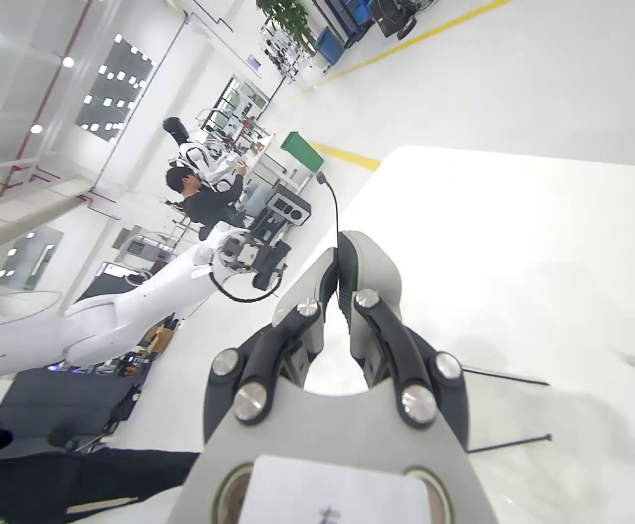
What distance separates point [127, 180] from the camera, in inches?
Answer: Approx. 201 in.
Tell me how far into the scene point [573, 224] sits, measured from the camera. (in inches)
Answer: Approx. 10 in.
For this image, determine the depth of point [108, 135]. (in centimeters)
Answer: Approx. 482 cm.
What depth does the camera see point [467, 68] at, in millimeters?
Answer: Approx. 1645 mm.
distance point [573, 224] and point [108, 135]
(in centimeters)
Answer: Approx. 734 cm.
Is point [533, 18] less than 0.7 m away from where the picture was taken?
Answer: No.
